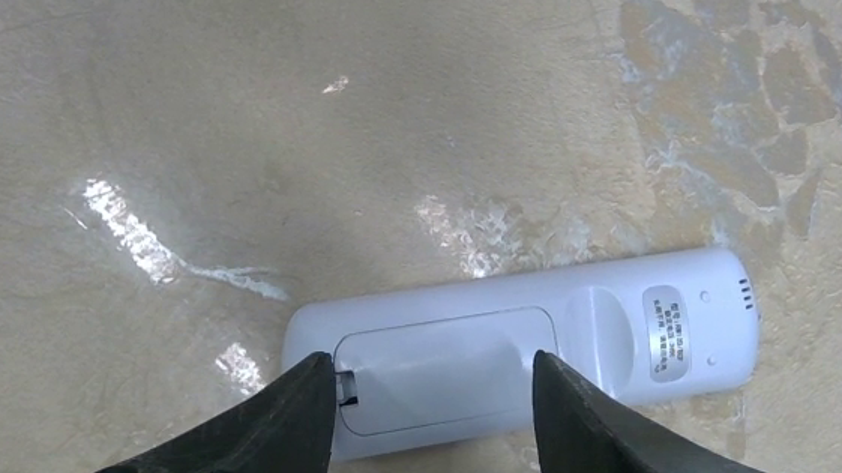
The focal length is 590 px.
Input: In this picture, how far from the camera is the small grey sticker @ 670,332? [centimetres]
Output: 16.8 centimetres.
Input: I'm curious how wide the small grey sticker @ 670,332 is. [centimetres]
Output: 1.1 centimetres.
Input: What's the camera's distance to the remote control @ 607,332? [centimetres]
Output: 16.7 centimetres.
